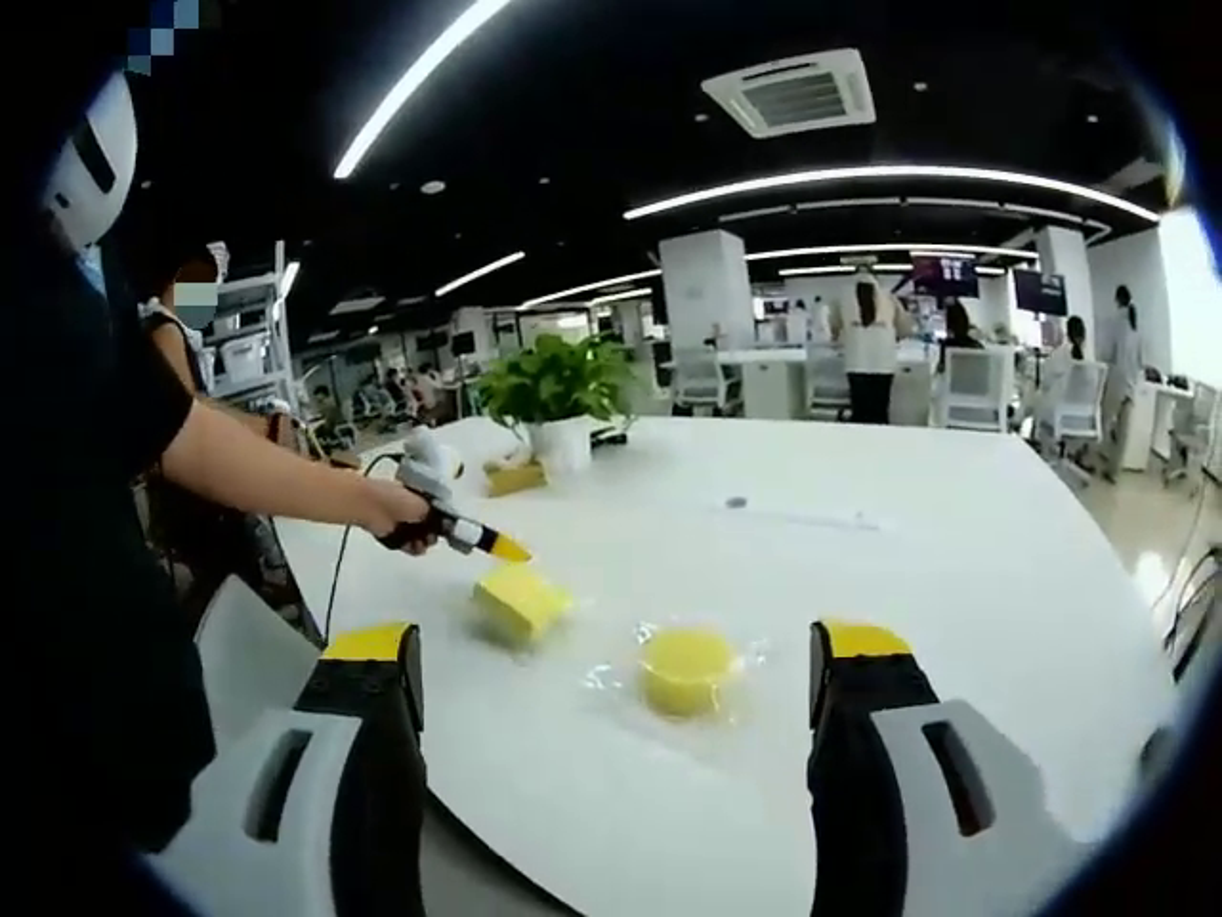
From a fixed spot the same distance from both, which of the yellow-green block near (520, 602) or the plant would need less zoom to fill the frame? the plant
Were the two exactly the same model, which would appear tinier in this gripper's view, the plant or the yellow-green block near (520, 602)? the plant
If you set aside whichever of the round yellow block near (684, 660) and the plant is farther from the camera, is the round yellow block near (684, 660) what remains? yes
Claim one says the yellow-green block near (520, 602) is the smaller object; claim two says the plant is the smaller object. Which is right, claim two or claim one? claim one
